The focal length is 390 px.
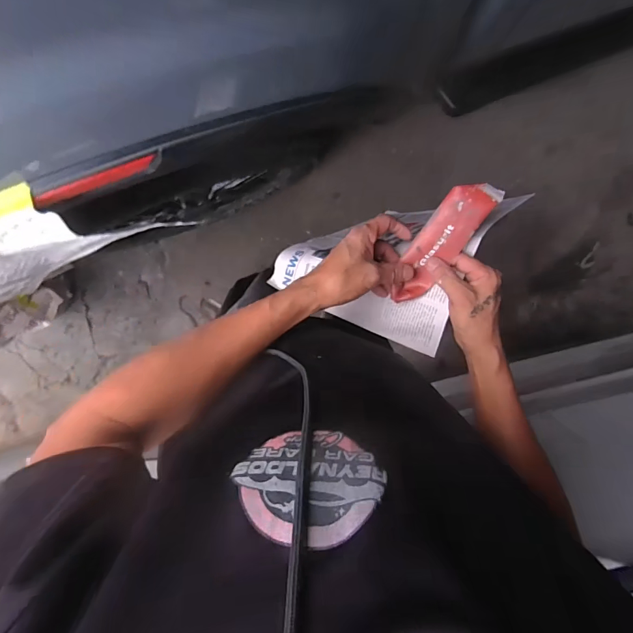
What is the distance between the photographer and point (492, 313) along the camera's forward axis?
435 mm

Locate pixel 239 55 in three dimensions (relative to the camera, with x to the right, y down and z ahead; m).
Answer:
(-0.104, -0.361, 0.524)

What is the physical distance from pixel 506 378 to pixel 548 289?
4.222 ft

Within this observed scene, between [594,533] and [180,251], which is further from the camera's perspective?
[180,251]

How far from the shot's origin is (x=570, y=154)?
130.7cm

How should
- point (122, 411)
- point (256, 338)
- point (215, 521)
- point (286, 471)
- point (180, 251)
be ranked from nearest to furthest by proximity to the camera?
point (215, 521) → point (286, 471) → point (122, 411) → point (256, 338) → point (180, 251)

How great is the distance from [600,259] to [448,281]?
1395mm

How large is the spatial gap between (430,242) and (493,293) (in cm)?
9.4

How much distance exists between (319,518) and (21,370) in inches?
63.22

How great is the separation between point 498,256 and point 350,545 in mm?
1455

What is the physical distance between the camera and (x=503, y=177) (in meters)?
1.38

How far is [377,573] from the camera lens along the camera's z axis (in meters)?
0.18

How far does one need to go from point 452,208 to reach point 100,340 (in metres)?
1.33

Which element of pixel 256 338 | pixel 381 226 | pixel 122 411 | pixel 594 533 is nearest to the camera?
pixel 122 411

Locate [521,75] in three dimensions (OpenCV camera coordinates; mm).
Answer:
(596, -699, 1067)

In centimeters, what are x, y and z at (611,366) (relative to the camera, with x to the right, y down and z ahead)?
(90.1, 14.9, 115.4)

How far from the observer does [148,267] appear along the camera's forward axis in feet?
4.38

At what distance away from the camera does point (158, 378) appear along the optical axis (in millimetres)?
351

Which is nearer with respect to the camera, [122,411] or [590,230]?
[122,411]

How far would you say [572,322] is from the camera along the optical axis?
1.48m

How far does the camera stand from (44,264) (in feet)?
2.08

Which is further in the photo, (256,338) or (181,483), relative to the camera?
(256,338)

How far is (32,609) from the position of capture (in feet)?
0.54
